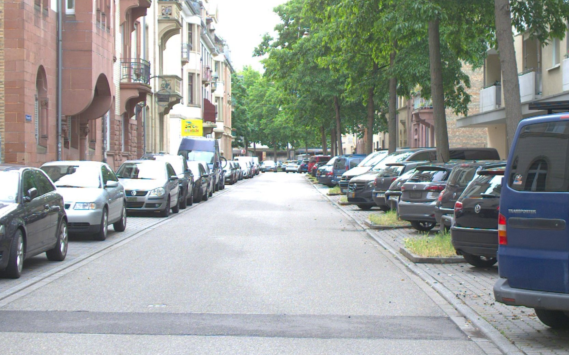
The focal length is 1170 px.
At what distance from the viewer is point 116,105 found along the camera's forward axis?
36792 millimetres

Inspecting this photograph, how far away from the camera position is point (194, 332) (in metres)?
10.3

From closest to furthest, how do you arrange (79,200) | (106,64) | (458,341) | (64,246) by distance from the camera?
(458,341) < (64,246) < (79,200) < (106,64)

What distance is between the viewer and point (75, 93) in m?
33.1

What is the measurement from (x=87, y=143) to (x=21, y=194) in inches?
824

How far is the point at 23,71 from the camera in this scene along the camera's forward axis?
95.5ft

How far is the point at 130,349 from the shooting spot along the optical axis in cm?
933

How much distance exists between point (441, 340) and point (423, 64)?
30.7m

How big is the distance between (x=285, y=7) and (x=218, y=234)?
56.7m

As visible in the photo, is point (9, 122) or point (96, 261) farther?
point (9, 122)

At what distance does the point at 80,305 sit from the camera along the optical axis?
468 inches

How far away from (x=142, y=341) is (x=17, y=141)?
66.7 ft

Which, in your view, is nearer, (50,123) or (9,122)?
(9,122)

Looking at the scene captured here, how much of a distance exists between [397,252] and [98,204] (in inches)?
212

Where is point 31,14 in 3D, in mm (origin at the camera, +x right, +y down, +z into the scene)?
(-6299, -4031, 29025)

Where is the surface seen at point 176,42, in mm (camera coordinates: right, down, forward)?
(-5905, -7334, 63733)

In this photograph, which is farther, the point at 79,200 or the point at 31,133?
the point at 31,133

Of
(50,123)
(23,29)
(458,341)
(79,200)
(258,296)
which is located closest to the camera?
(458,341)

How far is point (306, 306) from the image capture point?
12.2 m

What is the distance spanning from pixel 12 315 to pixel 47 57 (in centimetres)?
2018

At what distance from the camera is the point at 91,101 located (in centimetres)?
3310

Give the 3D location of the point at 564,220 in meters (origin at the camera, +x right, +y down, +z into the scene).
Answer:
(2.24, 0.34, 9.38)

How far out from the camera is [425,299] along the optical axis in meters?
12.9
